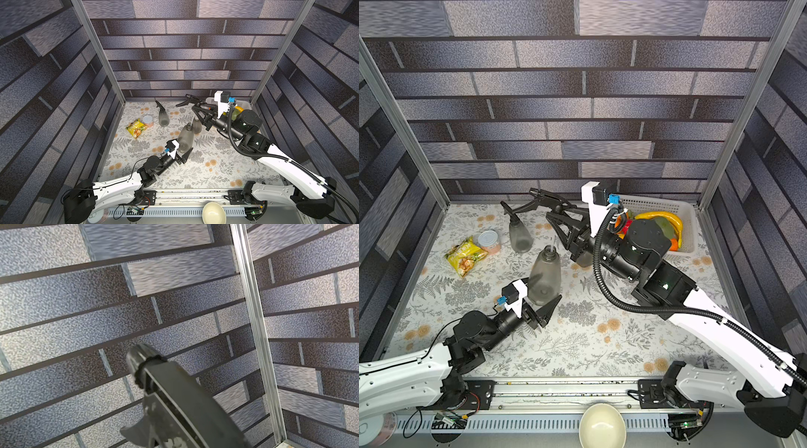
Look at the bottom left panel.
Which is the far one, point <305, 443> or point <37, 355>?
Point <305, 443>

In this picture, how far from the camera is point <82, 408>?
62.5 cm

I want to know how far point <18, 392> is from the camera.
58.1 cm

